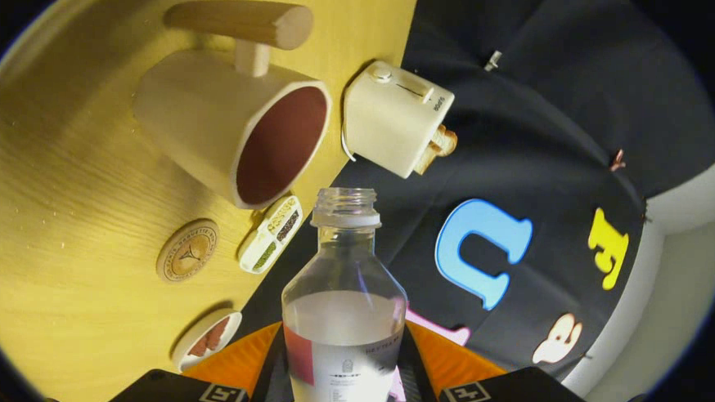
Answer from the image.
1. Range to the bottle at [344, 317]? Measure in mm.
96 millimeters.
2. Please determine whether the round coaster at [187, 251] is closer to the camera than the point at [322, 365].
No.
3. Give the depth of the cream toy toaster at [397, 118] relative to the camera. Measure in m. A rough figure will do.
0.38 meters.
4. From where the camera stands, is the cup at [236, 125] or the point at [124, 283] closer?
The cup at [236, 125].
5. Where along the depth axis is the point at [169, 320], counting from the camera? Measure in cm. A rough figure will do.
23 centimeters.
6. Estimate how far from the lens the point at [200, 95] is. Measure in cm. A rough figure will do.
9 centimeters.
